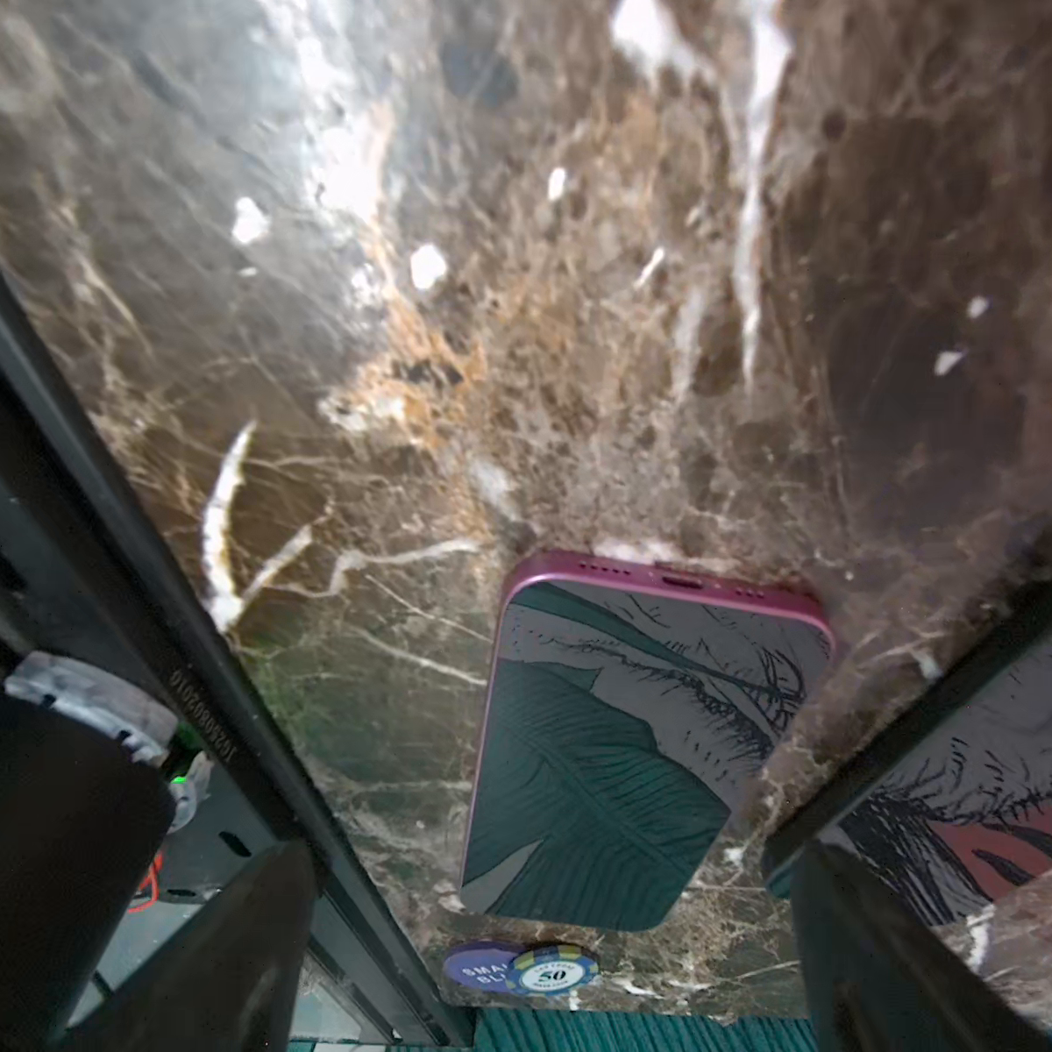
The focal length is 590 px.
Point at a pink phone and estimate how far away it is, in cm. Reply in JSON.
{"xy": [659, 670], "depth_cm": 13.3}
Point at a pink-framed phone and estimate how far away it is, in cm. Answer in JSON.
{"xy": [771, 607], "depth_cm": 12.1}
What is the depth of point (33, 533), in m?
0.12
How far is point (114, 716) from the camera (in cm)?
13.9
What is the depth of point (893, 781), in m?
0.15
